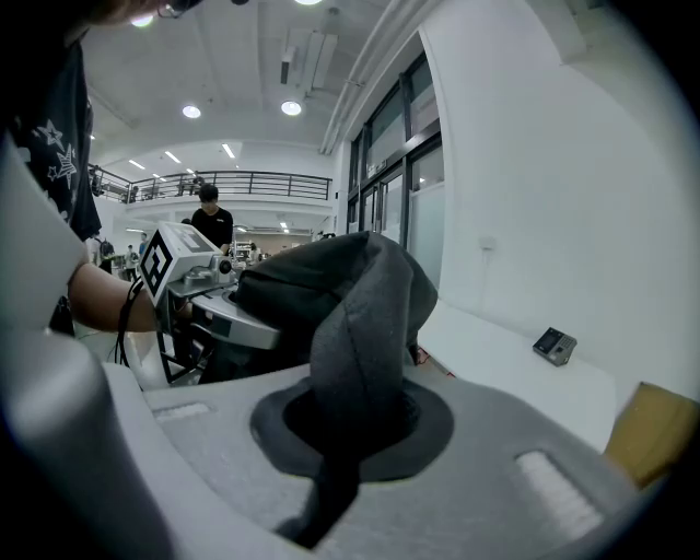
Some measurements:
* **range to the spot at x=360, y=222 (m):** 3.60
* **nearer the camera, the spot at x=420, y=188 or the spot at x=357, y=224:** spot at x=420, y=188
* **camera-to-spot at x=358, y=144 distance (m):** 3.92
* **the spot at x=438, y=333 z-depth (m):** 0.85
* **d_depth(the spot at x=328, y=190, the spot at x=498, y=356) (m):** 4.53
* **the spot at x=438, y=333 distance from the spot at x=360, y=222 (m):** 3.16
